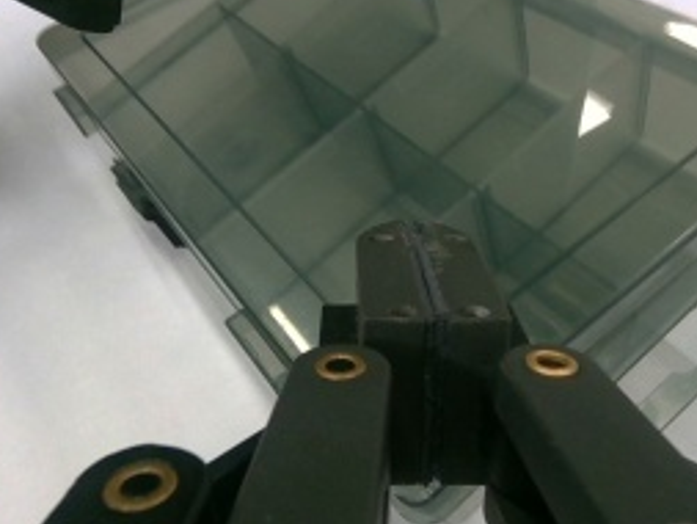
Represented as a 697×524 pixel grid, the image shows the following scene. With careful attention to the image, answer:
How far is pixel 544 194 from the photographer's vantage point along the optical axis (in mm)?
158

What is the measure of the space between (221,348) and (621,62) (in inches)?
5.92

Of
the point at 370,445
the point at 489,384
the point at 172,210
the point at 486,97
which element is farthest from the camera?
the point at 486,97

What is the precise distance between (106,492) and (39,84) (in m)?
0.333

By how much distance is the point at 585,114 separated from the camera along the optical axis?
0.162 m

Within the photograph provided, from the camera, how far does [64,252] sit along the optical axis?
0.257 metres

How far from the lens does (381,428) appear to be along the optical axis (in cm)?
6.4

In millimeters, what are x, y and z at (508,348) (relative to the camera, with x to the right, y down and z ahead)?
(22, 12, 81)

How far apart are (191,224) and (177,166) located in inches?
1.07

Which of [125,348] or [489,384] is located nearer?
[489,384]

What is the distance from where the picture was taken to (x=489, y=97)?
209 mm

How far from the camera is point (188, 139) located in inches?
8.16

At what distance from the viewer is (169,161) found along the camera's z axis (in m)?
0.198

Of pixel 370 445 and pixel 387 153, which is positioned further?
pixel 387 153

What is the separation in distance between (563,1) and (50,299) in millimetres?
216

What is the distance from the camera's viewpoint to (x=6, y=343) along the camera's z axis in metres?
0.240

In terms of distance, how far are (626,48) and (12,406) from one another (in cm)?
23.9

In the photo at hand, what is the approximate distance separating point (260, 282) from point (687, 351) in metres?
0.115

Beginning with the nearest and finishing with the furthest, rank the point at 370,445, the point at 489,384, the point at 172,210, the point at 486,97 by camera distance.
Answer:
the point at 370,445 → the point at 489,384 → the point at 172,210 → the point at 486,97

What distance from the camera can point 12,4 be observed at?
15.55 inches

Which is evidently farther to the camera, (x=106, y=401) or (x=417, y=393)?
(x=106, y=401)

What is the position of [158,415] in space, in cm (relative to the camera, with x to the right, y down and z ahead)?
(-6.3, 5.1, 19.9)

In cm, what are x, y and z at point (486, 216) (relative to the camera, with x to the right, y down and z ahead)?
(3.6, -1.2, 15.5)
